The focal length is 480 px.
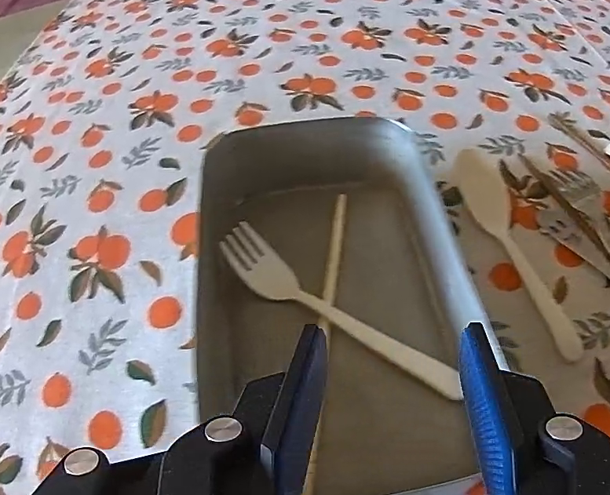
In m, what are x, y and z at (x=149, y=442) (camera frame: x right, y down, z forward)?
(-0.081, 0.097, 0.220)

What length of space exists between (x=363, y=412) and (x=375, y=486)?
0.038 meters

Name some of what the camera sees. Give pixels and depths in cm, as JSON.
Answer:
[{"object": "cream spoon", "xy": [487, 186], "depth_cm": 29.3}, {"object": "orange-patterned cloth", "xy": [2, 279], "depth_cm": 29.1}, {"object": "pale chopstick", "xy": [334, 249], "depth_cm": 28.2}, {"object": "cream fork", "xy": [270, 273], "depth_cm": 26.6}, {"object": "grey metal tray", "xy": [442, 233], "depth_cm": 23.1}]

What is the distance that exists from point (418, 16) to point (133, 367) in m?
0.457

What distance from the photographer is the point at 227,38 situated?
0.471m

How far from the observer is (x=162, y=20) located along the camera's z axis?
0.524 m

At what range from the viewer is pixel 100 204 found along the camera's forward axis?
0.328 meters

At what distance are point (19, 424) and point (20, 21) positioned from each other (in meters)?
0.649

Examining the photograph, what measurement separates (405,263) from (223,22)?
378mm

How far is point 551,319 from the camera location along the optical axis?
0.236 meters

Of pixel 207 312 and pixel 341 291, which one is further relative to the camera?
pixel 341 291

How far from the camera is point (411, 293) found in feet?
0.860

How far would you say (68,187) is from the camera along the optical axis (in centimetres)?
34.3

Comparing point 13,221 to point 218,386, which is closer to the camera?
point 218,386

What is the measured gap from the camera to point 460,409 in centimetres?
21.8

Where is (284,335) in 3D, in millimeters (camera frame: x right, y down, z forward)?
(-11, 46, 253)

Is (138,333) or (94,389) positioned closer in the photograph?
(94,389)

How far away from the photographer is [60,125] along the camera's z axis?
0.397 metres
